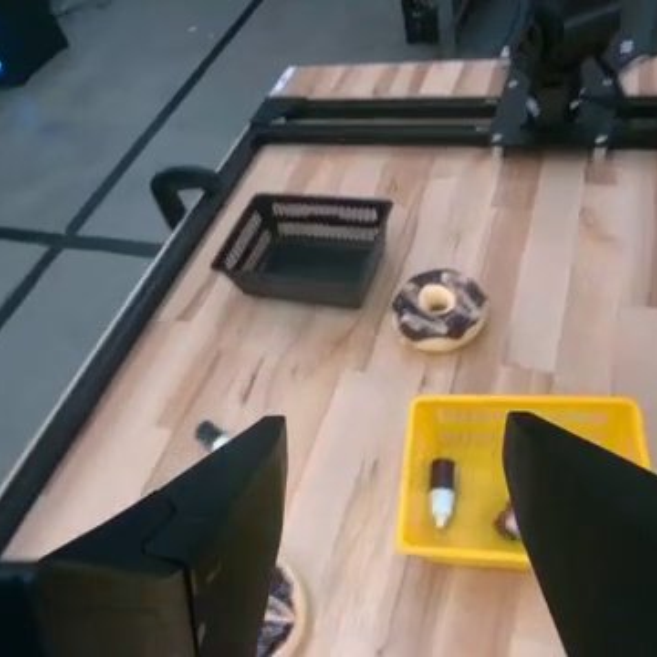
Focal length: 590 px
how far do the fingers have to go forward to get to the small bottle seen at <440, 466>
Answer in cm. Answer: 27.9
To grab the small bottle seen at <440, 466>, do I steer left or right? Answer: right
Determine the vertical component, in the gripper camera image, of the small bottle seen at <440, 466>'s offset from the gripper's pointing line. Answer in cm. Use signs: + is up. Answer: -18.4
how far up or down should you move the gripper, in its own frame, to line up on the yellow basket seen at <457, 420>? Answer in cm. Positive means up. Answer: -15.4
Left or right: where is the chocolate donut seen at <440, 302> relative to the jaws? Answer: right
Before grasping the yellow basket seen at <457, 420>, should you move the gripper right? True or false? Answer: true
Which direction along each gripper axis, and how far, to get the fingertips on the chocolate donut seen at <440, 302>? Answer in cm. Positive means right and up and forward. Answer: (7.0, -9.7, 40.6)
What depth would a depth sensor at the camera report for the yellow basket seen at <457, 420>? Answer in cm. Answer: 43.7
